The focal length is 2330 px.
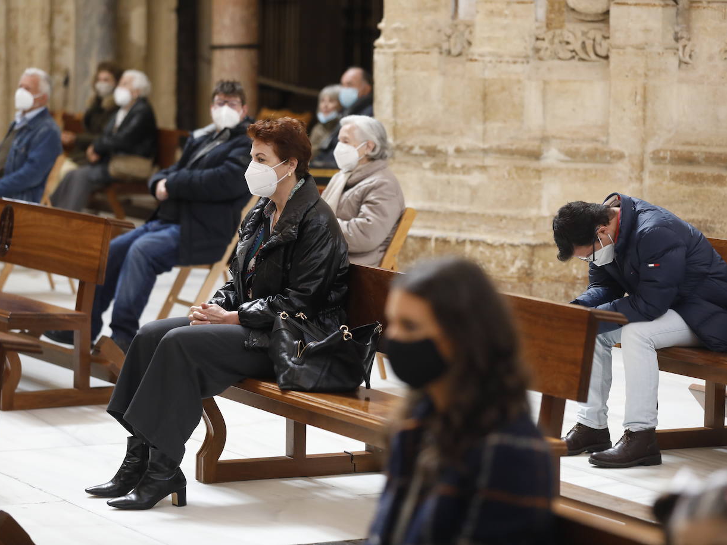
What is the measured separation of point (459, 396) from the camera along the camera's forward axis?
377 cm

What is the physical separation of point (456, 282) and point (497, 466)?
31 cm

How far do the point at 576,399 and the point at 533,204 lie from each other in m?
8.74

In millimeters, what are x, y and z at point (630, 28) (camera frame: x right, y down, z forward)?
(1710, -1567, 14938)

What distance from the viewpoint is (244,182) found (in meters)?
13.5

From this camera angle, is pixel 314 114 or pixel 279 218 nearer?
pixel 279 218

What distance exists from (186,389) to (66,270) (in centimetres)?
349

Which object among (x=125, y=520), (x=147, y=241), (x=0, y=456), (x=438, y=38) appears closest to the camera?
(x=125, y=520)

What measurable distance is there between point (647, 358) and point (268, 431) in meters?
2.02

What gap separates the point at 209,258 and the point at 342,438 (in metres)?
3.59

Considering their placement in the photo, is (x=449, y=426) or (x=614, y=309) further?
(x=614, y=309)

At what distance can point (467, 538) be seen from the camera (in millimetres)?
3648

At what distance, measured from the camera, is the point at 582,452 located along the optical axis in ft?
31.5

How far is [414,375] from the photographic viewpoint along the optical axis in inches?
155

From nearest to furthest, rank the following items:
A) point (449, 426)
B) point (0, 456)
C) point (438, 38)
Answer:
point (449, 426), point (0, 456), point (438, 38)

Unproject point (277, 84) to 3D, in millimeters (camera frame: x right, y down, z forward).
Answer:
(-1162, -2537, 31396)

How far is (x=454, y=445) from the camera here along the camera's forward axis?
3.75m

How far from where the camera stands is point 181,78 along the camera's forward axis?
30260mm

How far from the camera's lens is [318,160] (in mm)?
18267

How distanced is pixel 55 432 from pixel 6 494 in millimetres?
1809

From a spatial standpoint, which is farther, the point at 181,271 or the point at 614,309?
the point at 181,271

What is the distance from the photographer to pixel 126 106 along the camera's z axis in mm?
20212

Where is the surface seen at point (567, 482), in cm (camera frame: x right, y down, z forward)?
(70, 73, 804)
